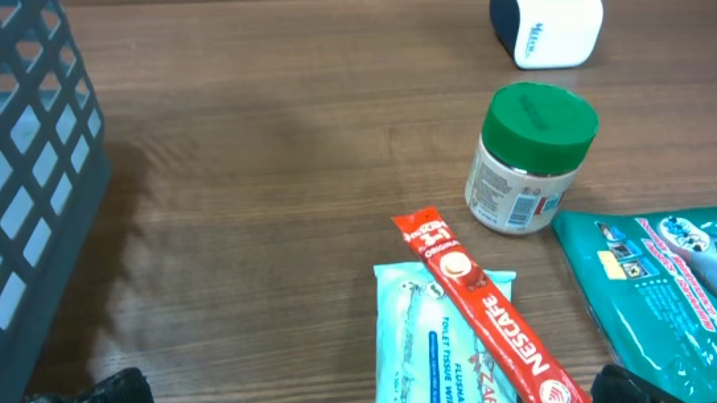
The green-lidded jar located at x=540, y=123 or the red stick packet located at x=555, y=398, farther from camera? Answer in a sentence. Between the green-lidded jar located at x=540, y=123 and the red stick packet located at x=555, y=398, the greater distance from the camera belongs to the green-lidded jar.
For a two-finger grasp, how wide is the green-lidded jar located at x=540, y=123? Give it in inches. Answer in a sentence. The breadth of the green-lidded jar located at x=540, y=123 is about 2.4 in.
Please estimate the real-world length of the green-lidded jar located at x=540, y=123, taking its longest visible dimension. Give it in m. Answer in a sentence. Tip to tip, the green-lidded jar located at x=540, y=123 measures about 0.100 m.
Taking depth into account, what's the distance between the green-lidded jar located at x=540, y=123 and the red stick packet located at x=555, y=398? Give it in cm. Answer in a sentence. A straight line from the green-lidded jar located at x=540, y=123 to the red stick packet located at x=555, y=398 would be 15.3 cm long.
